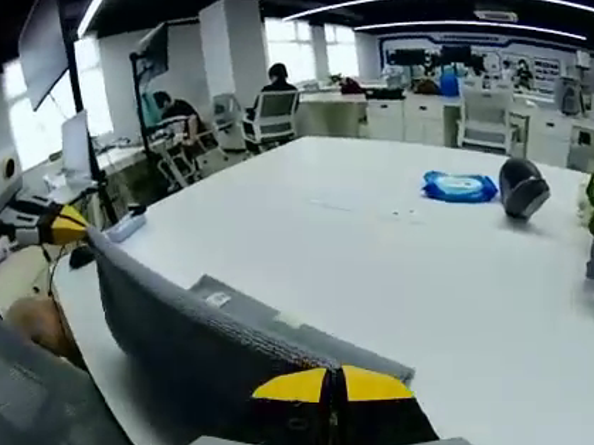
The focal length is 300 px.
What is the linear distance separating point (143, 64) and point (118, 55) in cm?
315.2

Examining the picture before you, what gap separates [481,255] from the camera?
42.6 cm

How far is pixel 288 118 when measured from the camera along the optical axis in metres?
3.04

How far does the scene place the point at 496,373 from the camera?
0.24m

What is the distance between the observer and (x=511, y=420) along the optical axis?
18.7 cm

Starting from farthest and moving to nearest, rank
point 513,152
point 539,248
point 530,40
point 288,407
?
point 530,40 > point 513,152 > point 539,248 > point 288,407

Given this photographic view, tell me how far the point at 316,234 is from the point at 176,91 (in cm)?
500.5

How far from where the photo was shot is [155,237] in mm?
661

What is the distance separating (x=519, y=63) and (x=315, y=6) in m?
4.60

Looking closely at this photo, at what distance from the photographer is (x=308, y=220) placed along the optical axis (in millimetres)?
618

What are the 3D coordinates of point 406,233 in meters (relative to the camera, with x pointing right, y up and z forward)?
(0.198, -0.019, 0.521)

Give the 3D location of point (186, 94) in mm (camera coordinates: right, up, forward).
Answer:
(-1953, 2226, 4631)

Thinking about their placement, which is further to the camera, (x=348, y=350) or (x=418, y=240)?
(x=418, y=240)

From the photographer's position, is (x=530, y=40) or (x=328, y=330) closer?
(x=328, y=330)

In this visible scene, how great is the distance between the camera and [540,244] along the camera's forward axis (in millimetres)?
415

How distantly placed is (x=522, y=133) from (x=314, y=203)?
96.11 inches

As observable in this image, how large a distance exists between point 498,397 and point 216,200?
2.504 feet

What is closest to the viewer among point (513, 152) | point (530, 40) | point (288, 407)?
point (288, 407)

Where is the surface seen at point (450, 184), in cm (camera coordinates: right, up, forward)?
(35.3, 9.1, 62.8)

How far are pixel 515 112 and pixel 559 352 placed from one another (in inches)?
102.65

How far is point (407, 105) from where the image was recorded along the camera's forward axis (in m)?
2.56

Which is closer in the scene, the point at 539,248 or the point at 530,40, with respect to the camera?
the point at 539,248

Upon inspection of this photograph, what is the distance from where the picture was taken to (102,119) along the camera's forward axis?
148.94 inches
